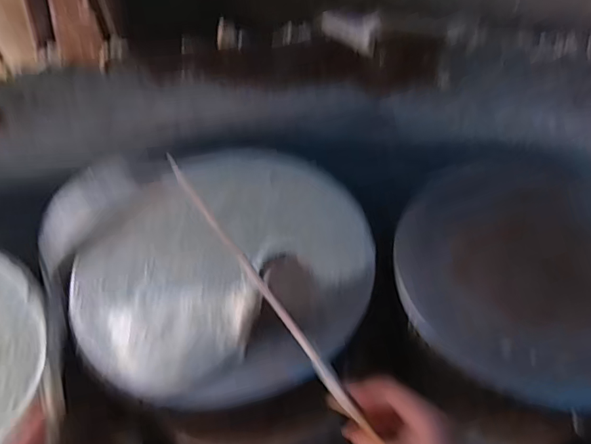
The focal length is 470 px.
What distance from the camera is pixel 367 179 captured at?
0.89 metres

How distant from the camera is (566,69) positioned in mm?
712

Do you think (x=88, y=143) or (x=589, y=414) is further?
(x=88, y=143)

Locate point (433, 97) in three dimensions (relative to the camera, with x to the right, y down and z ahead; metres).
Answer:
(0.232, -0.208, 0.791)

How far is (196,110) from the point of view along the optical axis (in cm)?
78.9

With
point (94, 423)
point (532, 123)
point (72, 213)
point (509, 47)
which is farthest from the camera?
point (532, 123)

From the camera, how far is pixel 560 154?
2.637 ft

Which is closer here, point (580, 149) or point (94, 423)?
point (94, 423)

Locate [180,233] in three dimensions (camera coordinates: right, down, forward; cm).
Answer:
(-14.8, 1.6, 63.8)

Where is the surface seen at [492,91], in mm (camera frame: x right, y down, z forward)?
(325, -214, 767)

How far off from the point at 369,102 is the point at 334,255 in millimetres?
312

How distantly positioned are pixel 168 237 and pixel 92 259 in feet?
0.32

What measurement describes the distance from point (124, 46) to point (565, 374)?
0.70 m

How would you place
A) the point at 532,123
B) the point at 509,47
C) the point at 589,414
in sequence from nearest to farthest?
the point at 589,414 < the point at 509,47 < the point at 532,123

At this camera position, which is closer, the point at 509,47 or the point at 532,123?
the point at 509,47

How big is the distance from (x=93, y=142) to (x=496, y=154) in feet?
2.27

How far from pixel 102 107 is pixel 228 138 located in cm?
19.4

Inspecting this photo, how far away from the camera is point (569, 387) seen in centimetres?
50.7

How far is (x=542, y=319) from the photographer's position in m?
0.54

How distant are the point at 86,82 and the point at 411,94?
493 mm

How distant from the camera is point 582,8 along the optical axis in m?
0.80

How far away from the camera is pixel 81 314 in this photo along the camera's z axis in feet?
1.89

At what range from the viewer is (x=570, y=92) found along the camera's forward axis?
2.424ft
